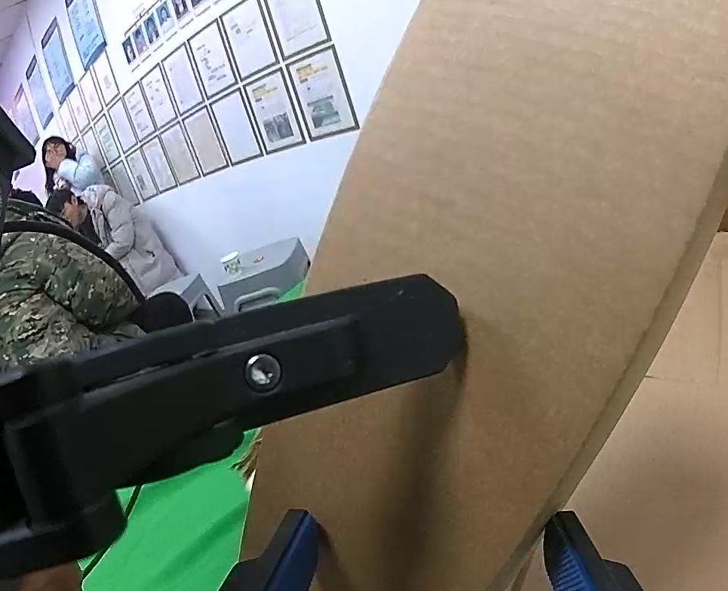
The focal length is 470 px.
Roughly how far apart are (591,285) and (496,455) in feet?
0.116

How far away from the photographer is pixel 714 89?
53 mm

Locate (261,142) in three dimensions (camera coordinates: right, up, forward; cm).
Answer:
(-40.4, 60.3, 170.7)

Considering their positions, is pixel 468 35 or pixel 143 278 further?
pixel 143 278

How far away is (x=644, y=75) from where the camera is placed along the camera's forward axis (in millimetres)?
61

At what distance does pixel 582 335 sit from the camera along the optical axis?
6.9 cm

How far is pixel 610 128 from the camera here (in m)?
0.065

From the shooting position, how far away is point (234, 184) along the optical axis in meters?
1.923

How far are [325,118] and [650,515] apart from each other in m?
1.510

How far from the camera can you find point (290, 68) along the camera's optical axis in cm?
145.3

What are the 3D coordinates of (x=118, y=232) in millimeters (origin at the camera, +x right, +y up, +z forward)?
(-1353, 405, 2288)

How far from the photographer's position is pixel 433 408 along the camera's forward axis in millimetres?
88

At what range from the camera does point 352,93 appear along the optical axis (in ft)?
4.539

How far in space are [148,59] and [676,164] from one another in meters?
2.290

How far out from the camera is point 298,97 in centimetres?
150.3

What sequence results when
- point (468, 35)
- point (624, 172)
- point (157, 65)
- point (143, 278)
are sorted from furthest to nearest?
point (143, 278) > point (157, 65) > point (468, 35) > point (624, 172)

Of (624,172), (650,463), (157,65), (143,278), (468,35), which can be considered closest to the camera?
(624,172)

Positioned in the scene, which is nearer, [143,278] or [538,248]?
[538,248]

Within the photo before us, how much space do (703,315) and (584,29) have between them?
31.2 cm

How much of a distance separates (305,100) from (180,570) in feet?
4.854

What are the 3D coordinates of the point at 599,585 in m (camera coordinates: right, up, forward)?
(0.041, -0.050, 0.062)

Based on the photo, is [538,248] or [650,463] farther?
[650,463]
